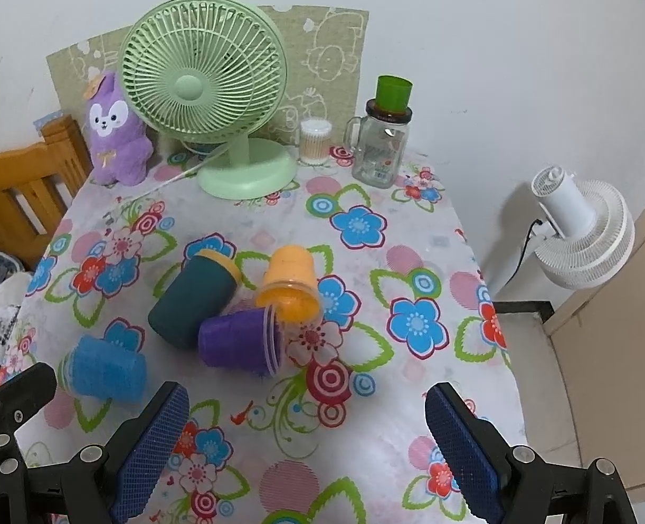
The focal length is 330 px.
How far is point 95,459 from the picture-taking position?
5.7 centimetres

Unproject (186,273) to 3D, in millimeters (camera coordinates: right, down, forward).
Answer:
(-153, 11, 343)

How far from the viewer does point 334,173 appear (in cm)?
56.5

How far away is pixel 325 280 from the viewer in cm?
41.5

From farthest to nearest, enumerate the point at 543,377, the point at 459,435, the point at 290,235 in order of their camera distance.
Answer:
1. the point at 543,377
2. the point at 290,235
3. the point at 459,435

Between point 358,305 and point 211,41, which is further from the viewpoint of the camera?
point 358,305

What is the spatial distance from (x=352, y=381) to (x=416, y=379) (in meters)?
0.075

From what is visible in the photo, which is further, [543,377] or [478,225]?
[543,377]

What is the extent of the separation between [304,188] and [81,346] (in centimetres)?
40.6

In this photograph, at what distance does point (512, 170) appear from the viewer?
0.687 metres

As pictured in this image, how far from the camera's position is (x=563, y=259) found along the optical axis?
1.918ft

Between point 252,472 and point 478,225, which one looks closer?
point 252,472

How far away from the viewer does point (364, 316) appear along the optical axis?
0.385 meters

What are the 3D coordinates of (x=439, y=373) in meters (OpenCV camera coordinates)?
(0.137, 0.125, 0.343)

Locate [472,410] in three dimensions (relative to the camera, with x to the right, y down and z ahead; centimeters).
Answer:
(17.5, 16.4, 31.5)

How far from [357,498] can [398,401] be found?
113 millimetres

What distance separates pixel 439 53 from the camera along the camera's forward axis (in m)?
0.483

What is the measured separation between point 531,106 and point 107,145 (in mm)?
844

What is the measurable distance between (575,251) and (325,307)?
1.933 feet

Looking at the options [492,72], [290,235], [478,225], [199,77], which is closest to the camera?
[199,77]

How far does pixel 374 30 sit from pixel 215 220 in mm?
425

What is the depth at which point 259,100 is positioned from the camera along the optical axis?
358 mm

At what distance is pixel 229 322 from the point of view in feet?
0.986
